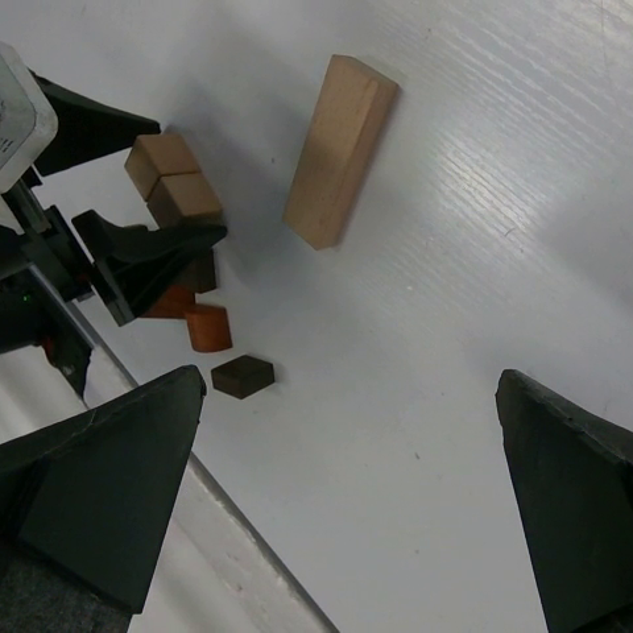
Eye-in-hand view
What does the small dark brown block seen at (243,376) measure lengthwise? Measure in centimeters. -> about 3.9 cm
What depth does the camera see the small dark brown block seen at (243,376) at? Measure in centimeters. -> about 33.0 cm
